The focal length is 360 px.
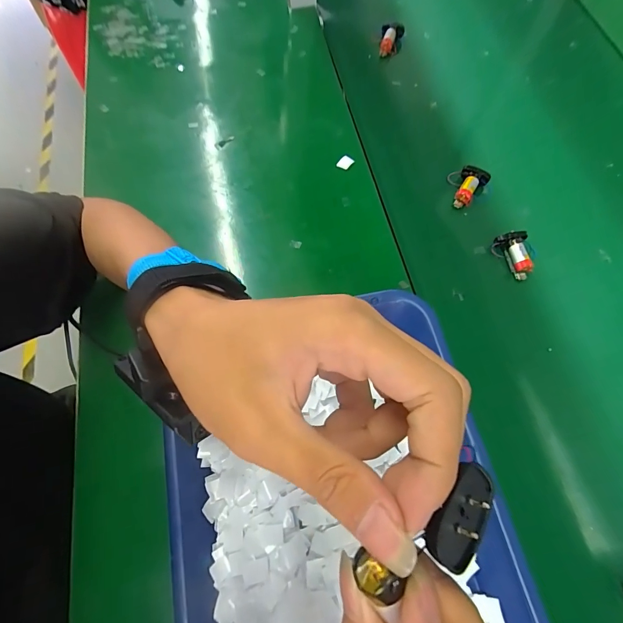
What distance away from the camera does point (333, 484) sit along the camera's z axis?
0.377 feet

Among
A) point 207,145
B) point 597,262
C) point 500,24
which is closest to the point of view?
point 597,262

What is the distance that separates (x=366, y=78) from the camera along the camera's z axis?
21.09 inches

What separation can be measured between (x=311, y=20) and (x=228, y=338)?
615 mm

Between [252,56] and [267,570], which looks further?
[252,56]

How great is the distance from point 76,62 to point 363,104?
1.113 m

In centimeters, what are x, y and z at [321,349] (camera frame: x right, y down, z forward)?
(0.3, 1.3, 11.9)

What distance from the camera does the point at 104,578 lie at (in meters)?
0.297

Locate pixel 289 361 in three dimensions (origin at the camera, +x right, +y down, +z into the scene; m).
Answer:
(-0.008, 0.018, 0.128)

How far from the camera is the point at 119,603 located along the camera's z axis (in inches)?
11.38

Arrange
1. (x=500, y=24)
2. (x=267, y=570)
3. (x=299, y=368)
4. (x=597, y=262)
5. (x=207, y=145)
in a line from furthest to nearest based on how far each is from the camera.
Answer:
(x=500, y=24) → (x=207, y=145) → (x=597, y=262) → (x=267, y=570) → (x=299, y=368)

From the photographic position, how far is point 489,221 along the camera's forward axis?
0.422m

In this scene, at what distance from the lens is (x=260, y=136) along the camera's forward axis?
463mm

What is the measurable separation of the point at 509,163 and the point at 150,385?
481mm

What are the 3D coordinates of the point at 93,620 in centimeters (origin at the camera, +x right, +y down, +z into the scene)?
(-16.9, 24.0, 28.0)

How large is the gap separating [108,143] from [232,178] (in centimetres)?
18.8

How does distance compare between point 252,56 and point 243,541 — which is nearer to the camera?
point 243,541

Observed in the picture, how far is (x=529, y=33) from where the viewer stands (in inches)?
23.67

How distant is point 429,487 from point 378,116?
0.540 m

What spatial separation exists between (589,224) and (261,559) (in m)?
0.483

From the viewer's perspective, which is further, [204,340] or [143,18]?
[143,18]

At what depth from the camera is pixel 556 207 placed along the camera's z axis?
427 mm

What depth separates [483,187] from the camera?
0.439 m
